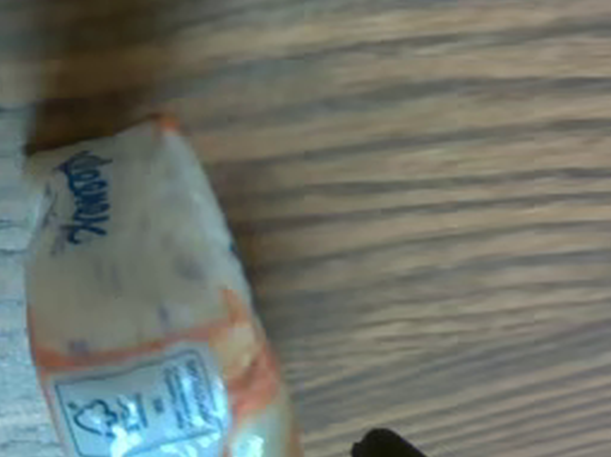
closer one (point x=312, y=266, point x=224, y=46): Point x=224, y=46.
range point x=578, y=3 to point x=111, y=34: 3.0 inches.
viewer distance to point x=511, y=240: 6.2 inches.
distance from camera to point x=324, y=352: 6.2 inches.
